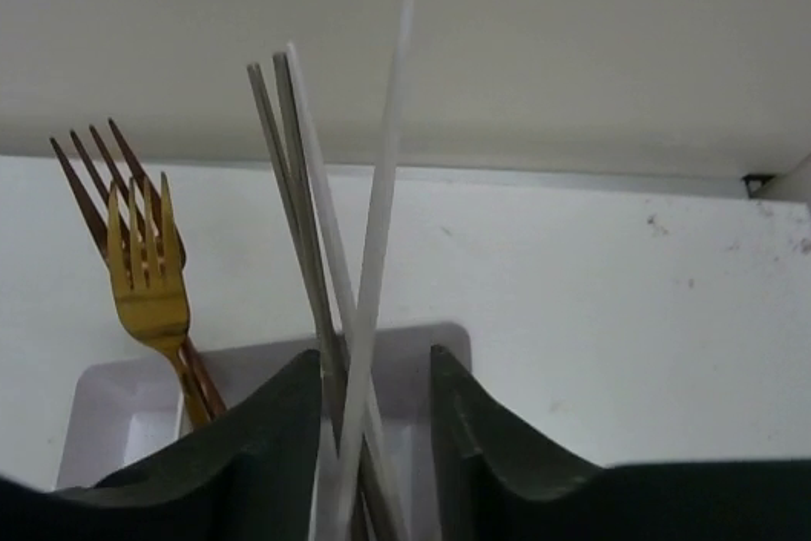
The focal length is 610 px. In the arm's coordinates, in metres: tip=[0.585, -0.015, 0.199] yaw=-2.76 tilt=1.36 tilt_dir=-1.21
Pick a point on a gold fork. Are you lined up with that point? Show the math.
Gold fork: pixel (146, 285)
Where the gripper would land if lowered straight down: (364, 427)
Gap right in the image: about -0.071 m
Gap up in the image: about 0.037 m
Image right, in the arm's axes = (cos(yaw), sin(yaw)) = (cos(-2.76), sin(-2.76)) = (-0.928, -0.372)
Image up, in the arm's axes = (-sin(yaw), cos(yaw)) = (0.372, -0.928)
Move = gap right * image right + gap up * image up = -0.071 * (-0.928, -0.372) + 0.037 * (0.372, -0.928) = (0.080, -0.008) m
Goal = tip + move = (0.585, -0.015) + (0.080, -0.008) = (0.665, -0.023) m
Length of the move = sqrt(0.080^2 + (-0.008)^2) = 0.080 m
Lined up (within 0.02 m)? 0.080 >= 0.02, so no
